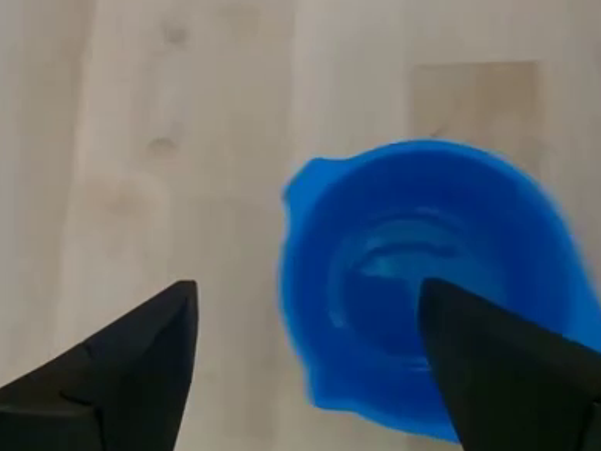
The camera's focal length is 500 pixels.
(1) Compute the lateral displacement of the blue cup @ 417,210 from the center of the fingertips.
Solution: 1.6 inches to the right
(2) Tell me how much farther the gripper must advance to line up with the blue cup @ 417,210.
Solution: Approx. 2.5 inches
